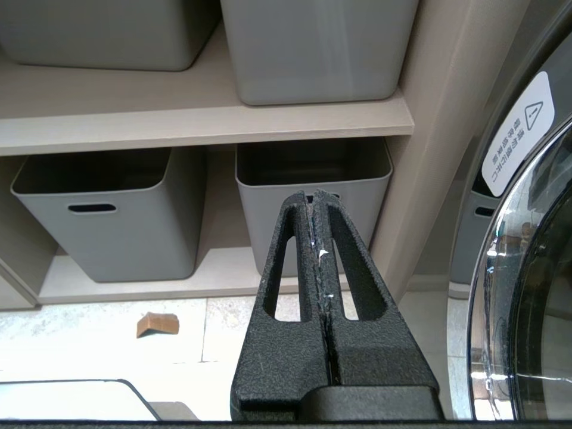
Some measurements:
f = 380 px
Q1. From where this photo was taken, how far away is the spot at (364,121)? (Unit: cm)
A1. 53 cm

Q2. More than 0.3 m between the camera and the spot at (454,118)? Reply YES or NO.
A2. YES

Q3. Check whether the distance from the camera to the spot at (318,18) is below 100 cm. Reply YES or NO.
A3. YES

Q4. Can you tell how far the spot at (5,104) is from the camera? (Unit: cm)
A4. 58 cm

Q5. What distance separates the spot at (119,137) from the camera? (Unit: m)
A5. 0.53 m

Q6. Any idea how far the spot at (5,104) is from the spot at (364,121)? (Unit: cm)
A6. 54 cm

